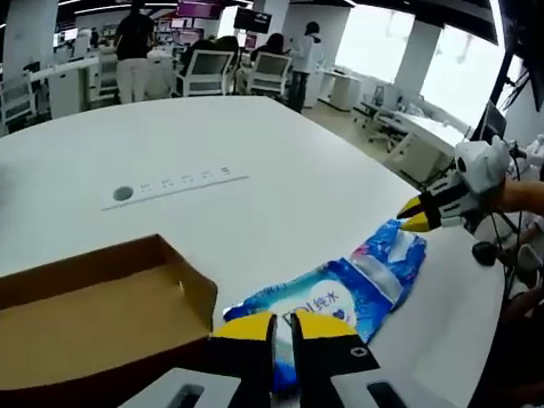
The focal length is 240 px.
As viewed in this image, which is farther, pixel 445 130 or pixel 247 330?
pixel 445 130

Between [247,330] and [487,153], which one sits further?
[487,153]

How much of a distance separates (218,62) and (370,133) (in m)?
2.726

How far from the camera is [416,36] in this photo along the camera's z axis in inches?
129.83

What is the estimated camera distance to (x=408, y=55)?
11.781 feet

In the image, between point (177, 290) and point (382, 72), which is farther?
point (382, 72)

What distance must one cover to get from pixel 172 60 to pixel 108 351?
309.3 cm

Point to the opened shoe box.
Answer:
[72,329]

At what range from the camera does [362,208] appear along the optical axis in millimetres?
473

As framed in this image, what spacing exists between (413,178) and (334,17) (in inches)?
182.54

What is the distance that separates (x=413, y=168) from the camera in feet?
8.439

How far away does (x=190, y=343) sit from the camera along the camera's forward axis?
0.143m

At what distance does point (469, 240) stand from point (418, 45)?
4939 millimetres

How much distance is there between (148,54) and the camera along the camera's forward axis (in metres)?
2.024

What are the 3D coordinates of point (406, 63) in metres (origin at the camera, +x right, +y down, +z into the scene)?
(2.628, -2.831, 3.680)

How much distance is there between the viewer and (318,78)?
3.839 meters

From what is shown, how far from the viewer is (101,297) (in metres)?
0.196

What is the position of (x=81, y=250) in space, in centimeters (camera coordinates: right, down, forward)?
(-27.4, 6.5, 26.2)
